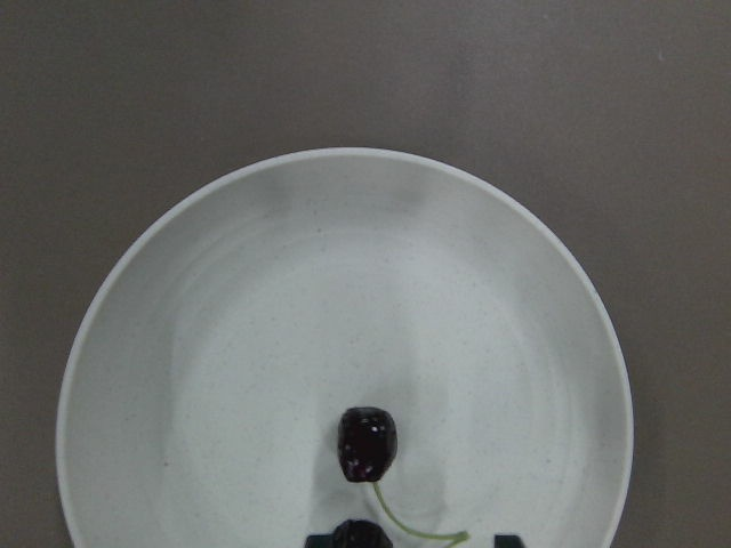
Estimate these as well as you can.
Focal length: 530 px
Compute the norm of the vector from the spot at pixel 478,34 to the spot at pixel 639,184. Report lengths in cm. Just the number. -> 9.3
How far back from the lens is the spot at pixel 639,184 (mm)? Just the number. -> 224
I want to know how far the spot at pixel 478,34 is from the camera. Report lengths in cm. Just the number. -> 22.0
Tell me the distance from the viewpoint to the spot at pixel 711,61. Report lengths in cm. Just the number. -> 22.9
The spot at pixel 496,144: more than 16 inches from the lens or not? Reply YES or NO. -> NO
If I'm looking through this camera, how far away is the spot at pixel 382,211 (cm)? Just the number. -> 20.4
